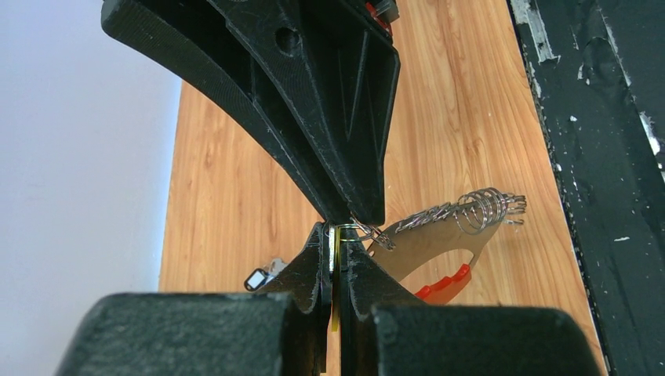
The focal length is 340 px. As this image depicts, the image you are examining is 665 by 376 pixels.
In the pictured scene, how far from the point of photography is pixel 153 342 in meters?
0.03

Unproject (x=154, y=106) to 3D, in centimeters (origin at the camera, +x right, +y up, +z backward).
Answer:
(-43.5, 20.1, -79.2)

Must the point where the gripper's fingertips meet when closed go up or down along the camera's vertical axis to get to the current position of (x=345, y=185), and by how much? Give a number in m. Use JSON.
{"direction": "up", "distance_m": 0.020}

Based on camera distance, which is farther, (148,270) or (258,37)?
(148,270)

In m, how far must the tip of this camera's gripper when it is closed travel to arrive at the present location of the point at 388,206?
0.24

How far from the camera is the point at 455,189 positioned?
34.3cm

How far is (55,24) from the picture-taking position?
0.67 meters

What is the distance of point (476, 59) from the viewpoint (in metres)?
0.36

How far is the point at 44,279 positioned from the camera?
56.6 cm

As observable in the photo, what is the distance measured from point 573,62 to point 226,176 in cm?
52.9

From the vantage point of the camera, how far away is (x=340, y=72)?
135 millimetres

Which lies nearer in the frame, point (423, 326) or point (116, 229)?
point (423, 326)

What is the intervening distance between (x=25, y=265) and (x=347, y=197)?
67.9cm

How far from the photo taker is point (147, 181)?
0.74 meters

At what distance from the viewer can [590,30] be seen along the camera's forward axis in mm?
295

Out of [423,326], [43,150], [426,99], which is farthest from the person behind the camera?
[43,150]

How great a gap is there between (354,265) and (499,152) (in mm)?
277

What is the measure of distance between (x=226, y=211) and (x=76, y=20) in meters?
0.54

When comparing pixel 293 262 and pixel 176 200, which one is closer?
pixel 293 262

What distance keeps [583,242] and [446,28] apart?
0.894ft

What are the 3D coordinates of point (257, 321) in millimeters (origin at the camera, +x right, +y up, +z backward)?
(-8, -13, -33)

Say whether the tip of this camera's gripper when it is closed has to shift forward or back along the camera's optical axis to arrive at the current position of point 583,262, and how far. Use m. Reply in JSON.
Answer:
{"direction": "forward", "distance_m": 0.115}

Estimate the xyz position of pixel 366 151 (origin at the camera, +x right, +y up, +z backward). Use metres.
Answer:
(0.011, 0.016, -0.140)

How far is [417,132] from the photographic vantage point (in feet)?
1.26

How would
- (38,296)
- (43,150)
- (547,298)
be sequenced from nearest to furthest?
(547,298) < (38,296) < (43,150)

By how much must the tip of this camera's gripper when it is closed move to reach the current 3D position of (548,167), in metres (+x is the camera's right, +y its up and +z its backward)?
(0.185, 0.039, -0.145)

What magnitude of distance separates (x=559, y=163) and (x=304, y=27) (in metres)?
0.27
